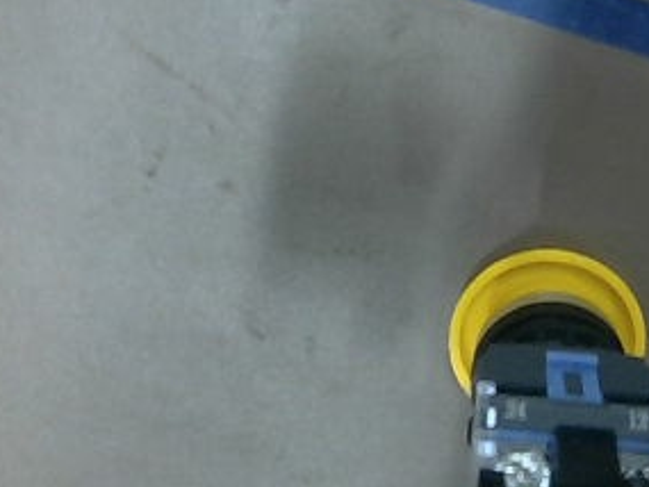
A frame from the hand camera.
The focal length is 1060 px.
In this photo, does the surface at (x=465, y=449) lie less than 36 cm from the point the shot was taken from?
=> Yes.
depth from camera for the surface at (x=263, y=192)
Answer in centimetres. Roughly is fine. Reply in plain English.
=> Roughly 21 cm.
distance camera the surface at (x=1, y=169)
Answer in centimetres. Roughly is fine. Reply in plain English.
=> The camera is 21 cm from the surface at (x=1, y=169).
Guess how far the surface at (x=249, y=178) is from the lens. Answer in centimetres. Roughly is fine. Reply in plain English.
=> It's roughly 21 cm from the lens.
